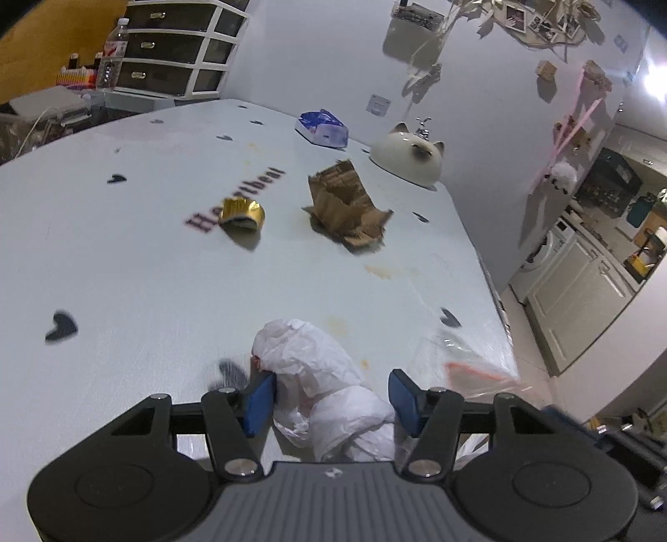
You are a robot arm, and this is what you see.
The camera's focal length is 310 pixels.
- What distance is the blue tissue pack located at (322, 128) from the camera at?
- I'd estimate 24 in.
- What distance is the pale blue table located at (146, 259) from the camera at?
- I'd estimate 8 in.
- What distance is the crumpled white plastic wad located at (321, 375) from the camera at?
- I'd estimate 5 in.
